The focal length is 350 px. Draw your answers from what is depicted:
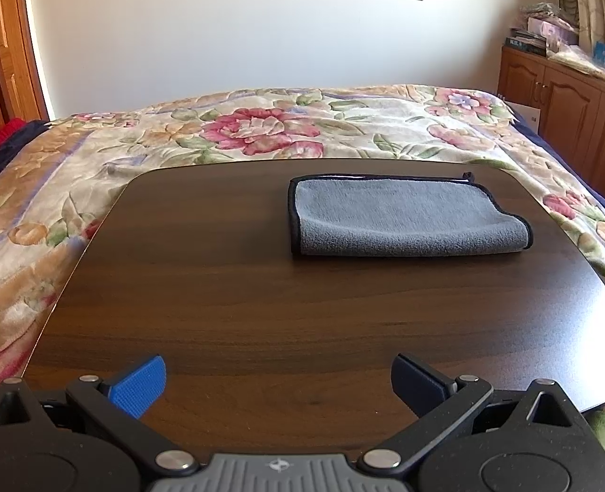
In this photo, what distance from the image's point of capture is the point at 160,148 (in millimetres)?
684

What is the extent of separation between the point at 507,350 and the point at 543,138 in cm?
158.5

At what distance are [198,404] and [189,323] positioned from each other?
0.272 feet

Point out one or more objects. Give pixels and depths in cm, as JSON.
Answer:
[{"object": "grey towel", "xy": [407, 217], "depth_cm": 42.1}, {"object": "dark wooden board", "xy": [277, 307], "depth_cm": 31.5}]

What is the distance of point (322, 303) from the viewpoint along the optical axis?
0.320 m

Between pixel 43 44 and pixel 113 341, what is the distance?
6.464 ft

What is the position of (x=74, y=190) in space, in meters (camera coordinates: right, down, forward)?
(-0.404, -0.108, 0.531)

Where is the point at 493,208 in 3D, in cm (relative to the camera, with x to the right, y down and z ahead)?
(27.0, -5.7, 44.3)

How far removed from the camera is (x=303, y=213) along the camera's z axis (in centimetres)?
41.7

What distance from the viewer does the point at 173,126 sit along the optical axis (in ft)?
2.604

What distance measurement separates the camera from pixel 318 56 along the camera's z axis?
5.097 feet

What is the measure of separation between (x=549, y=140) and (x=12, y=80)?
2.584m

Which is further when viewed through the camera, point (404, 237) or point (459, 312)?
point (404, 237)

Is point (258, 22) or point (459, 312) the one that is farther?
point (258, 22)

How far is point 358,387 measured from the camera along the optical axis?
9.85 inches

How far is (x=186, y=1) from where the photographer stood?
1318mm

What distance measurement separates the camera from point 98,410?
2.71 inches

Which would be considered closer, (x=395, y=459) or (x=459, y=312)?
(x=395, y=459)
